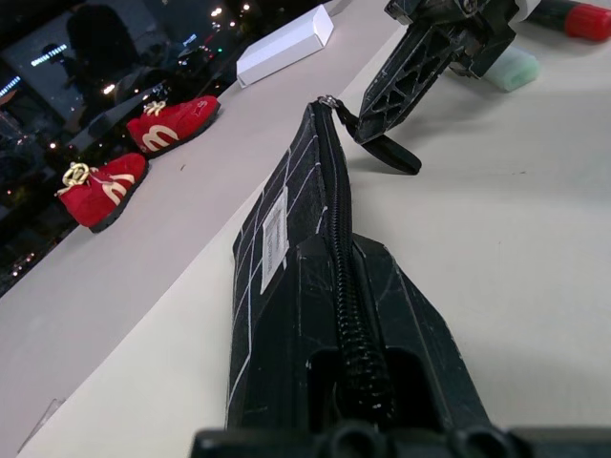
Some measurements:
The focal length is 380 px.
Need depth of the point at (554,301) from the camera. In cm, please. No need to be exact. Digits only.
14
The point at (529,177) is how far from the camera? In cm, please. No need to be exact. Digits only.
19
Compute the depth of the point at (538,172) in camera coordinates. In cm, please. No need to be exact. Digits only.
19
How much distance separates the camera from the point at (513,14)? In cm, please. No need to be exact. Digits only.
21
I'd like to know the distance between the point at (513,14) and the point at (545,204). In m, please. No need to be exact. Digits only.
0.11
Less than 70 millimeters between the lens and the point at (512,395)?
No.
